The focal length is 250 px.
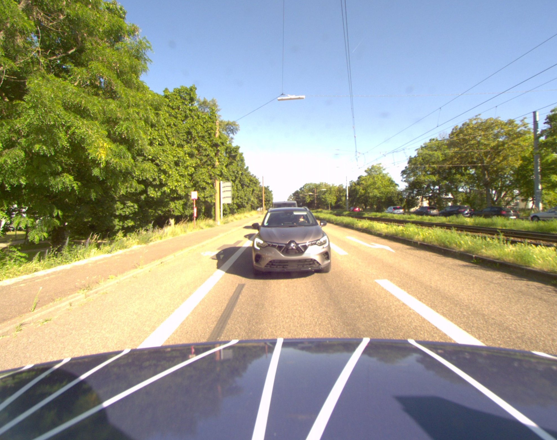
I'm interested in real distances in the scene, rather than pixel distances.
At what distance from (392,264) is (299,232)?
9.97ft

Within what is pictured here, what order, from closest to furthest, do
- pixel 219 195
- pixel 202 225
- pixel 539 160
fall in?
pixel 202 225
pixel 219 195
pixel 539 160

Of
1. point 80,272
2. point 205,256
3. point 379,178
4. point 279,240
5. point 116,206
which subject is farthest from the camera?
point 379,178

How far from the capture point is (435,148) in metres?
42.8

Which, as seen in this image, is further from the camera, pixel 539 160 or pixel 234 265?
pixel 539 160

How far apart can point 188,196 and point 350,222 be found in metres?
15.0

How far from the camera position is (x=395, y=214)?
97.7ft

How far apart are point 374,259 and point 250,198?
40.5 m

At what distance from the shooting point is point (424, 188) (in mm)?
52204

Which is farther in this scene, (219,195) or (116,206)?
(219,195)

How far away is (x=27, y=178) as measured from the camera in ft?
21.4

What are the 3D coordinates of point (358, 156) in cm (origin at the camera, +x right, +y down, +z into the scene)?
(854, -672, 2676)

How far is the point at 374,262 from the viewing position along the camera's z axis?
747 cm

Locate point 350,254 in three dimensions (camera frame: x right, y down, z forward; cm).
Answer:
(247, 119, 880)

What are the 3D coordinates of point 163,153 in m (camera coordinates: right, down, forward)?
(-5.99, -3.49, 13.30)

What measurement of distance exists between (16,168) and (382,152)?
1082 inches

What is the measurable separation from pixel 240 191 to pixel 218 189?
18.9 m

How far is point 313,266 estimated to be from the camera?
516cm

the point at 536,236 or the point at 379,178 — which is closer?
the point at 536,236

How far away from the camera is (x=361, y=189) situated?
78.1 metres

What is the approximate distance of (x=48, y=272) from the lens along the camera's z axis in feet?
23.8

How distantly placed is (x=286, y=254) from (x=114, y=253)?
26.2 ft

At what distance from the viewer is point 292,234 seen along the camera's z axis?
584cm
